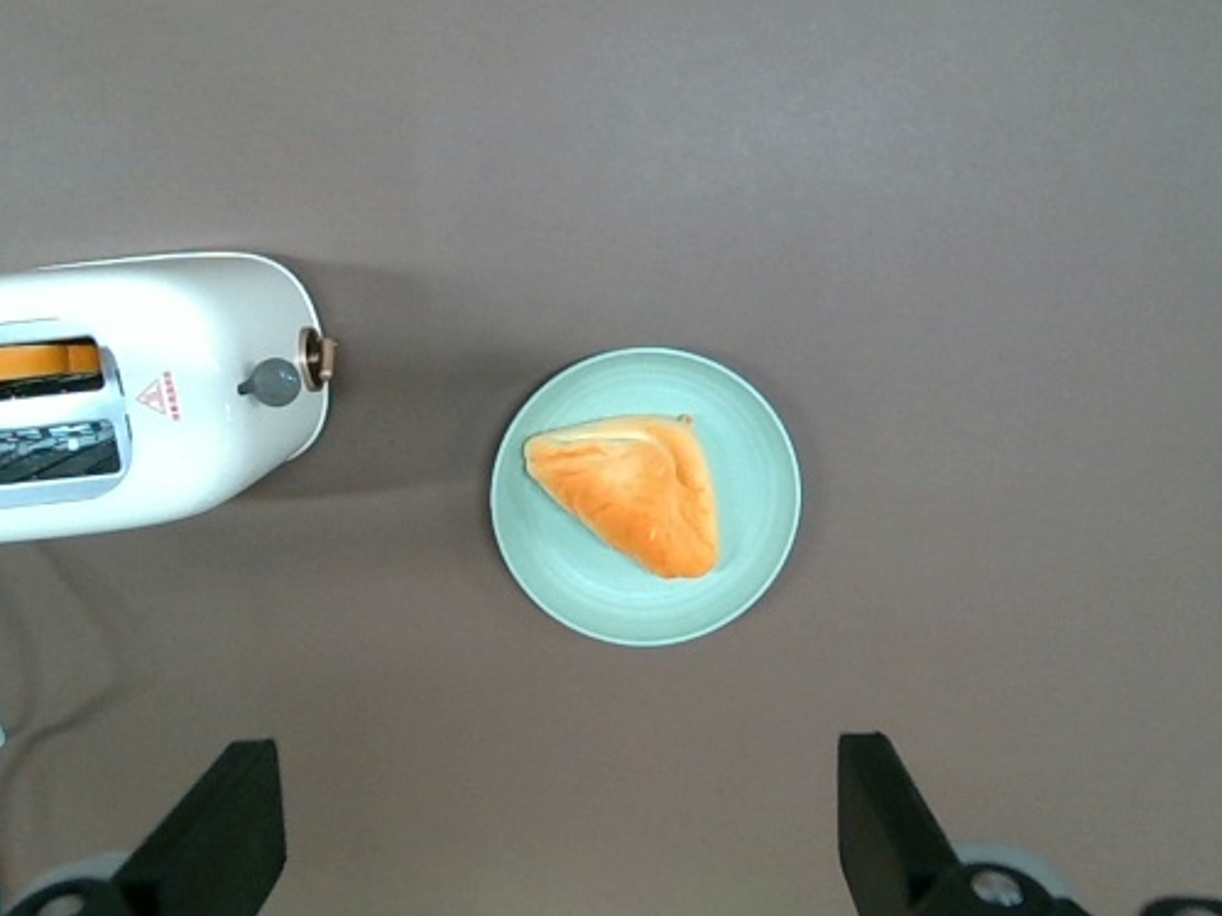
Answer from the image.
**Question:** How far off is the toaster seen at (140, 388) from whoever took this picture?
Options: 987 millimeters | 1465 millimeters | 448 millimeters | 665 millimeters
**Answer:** 448 millimeters

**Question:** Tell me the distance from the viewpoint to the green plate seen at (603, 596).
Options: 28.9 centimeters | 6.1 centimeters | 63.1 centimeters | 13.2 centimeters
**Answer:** 63.1 centimeters

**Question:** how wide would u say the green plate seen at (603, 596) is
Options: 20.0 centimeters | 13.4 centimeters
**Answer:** 20.0 centimeters

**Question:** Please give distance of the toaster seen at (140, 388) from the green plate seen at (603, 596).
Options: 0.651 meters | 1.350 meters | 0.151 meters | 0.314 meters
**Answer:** 0.314 meters

